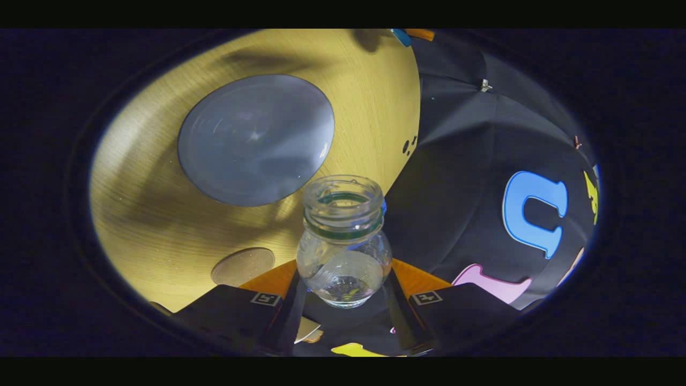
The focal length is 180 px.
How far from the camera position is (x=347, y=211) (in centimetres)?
8.4

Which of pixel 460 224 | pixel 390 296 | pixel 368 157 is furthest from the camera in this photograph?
pixel 460 224

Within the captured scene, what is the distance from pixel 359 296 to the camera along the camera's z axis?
104 mm

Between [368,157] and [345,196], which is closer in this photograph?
[345,196]

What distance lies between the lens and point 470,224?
0.358 meters

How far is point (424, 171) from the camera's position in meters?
0.492

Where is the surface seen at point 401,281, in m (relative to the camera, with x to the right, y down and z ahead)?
(0.038, 0.063, 0.095)

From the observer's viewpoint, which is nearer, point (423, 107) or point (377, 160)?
point (377, 160)

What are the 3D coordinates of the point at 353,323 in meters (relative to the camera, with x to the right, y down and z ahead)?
(0.026, 0.401, 0.356)

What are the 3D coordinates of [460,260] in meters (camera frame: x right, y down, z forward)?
(0.290, 0.178, 0.327)

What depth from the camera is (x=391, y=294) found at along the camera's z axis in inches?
3.72

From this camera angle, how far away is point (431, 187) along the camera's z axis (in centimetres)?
46.4

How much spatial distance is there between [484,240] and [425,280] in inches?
15.36

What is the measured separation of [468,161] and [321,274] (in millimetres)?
525

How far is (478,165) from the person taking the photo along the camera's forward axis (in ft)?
1.255

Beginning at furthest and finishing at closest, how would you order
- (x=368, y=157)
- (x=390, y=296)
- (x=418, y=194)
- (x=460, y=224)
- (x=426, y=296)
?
(x=418, y=194), (x=460, y=224), (x=368, y=157), (x=390, y=296), (x=426, y=296)

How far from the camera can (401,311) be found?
68 mm

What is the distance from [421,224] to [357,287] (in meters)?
0.387

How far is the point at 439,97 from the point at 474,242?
0.536 m

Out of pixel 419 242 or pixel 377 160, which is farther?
pixel 419 242

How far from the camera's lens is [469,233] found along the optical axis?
0.349 m

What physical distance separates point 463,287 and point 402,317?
0.137 feet

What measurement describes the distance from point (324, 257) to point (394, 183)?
0.486 metres
